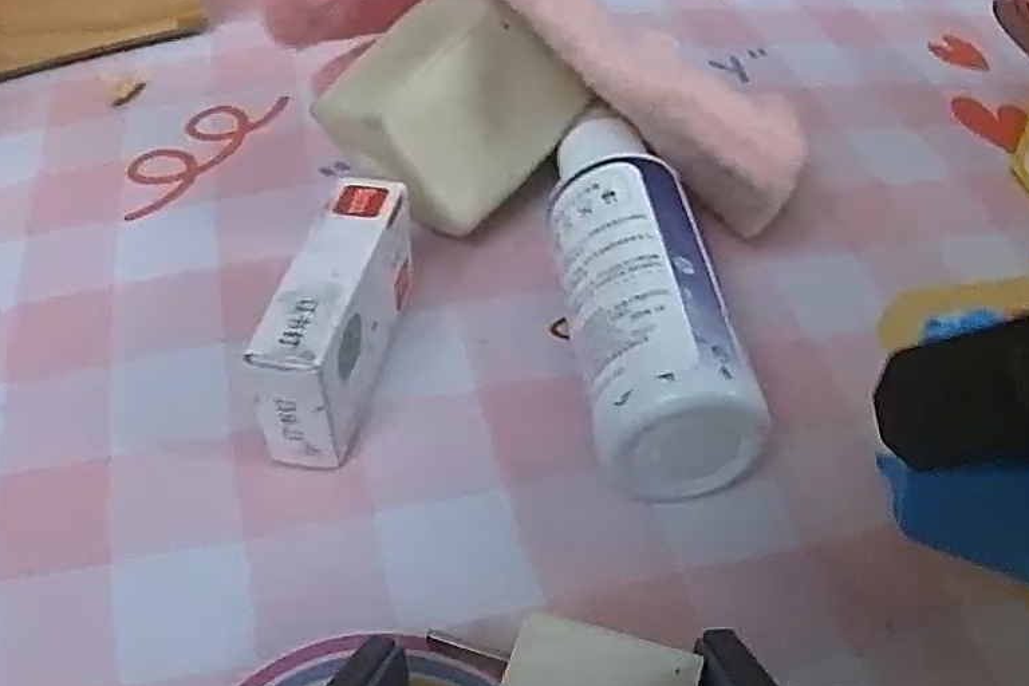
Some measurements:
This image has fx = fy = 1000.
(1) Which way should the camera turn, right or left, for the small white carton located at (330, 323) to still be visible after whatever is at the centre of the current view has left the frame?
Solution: left
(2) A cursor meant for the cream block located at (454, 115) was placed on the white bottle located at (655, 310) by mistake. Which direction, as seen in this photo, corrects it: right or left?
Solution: left
